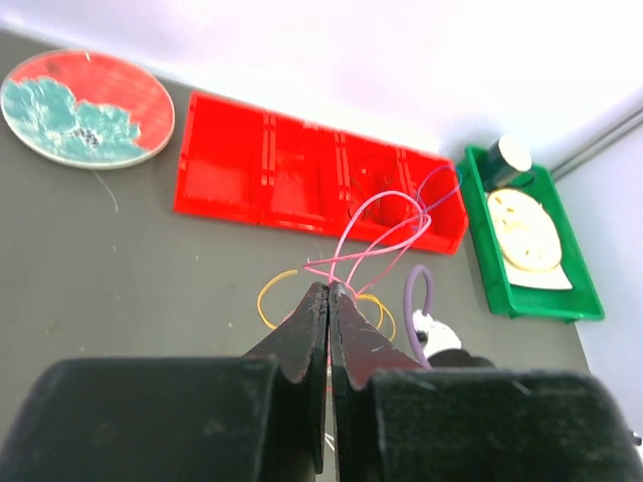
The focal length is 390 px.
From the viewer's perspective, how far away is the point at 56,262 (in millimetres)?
479

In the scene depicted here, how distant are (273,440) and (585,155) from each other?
41.51 inches

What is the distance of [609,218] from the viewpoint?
823 mm

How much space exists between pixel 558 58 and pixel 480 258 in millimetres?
385

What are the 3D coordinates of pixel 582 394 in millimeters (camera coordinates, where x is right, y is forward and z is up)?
(21, 32, -13)

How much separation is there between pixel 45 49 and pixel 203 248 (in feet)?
1.36

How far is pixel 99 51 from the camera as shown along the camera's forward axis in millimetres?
656

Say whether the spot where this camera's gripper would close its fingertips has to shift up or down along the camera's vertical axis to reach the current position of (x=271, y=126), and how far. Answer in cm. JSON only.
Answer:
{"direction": "up", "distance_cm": 20.0}

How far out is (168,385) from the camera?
0.108 feet

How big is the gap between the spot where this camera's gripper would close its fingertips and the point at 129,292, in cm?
43.2

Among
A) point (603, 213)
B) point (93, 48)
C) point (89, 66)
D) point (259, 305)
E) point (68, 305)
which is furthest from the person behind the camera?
point (603, 213)

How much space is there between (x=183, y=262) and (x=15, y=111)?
0.30m

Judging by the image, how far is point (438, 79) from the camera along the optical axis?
28.76 inches

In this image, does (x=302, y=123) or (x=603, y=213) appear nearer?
(x=302, y=123)

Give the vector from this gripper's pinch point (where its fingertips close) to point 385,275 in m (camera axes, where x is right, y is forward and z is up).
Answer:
(0.099, 0.520, -0.039)

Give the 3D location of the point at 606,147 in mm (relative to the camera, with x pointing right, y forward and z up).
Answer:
(613, 850, 207)

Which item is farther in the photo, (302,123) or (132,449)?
(302,123)

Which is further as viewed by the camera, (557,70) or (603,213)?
(603,213)

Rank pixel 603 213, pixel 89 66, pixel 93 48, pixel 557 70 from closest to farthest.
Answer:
pixel 89 66 < pixel 93 48 < pixel 557 70 < pixel 603 213

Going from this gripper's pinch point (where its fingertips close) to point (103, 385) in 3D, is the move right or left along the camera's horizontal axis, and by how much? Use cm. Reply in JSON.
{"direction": "left", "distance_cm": 2.0}

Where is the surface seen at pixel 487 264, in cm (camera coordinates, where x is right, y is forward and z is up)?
(30.6, 74.3, -4.4)

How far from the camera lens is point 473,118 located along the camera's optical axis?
2.681ft

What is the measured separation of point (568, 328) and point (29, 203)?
946 millimetres

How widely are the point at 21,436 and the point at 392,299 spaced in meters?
0.64

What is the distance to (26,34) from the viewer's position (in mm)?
615

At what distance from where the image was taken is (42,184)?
1.687 ft

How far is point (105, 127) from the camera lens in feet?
1.89
